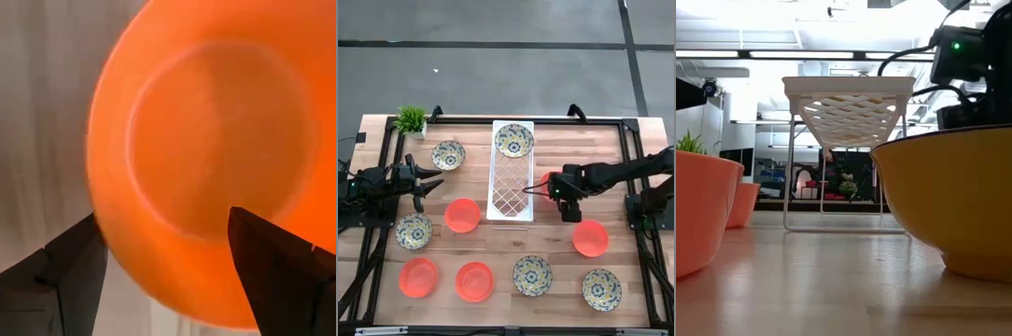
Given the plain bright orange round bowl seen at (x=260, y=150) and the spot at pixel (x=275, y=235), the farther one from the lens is the plain bright orange round bowl seen at (x=260, y=150).
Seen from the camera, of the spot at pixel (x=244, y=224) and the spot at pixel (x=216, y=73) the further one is the spot at pixel (x=216, y=73).
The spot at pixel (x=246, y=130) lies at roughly 14.1 centimeters from the camera.
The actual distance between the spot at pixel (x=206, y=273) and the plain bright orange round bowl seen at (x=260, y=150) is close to 6.2 centimeters.
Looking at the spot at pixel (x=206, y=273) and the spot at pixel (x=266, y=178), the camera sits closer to the spot at pixel (x=206, y=273).
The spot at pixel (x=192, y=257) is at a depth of 13.0 centimeters.
